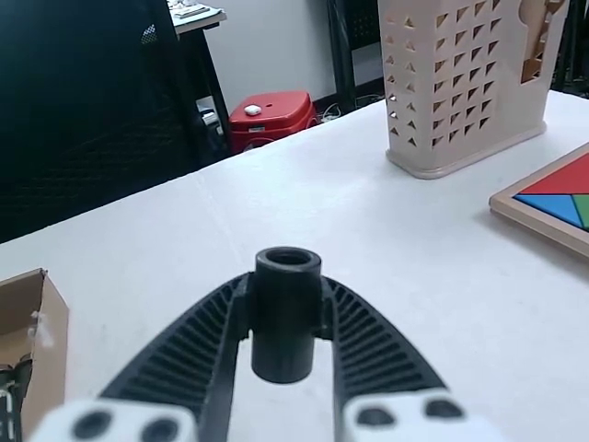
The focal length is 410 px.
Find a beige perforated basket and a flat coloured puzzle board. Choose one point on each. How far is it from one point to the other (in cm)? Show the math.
Beige perforated basket: at (460, 75), depth ≈ 28.5 cm
Flat coloured puzzle board: at (552, 197), depth ≈ 26.1 cm
Difference in the image plane ≈ 9.8 cm
Depth difference = 28.5 − 26.1 = 2.4 cm
Straight-line distance = √(difference in the image plane² + depth difference²) = √(9.8² + 2.4²) = 10.1 cm
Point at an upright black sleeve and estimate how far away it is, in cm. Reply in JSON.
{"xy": [286, 318], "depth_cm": 11.9}
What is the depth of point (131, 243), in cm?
35.1
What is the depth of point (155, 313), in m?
0.279
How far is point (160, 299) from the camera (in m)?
0.289
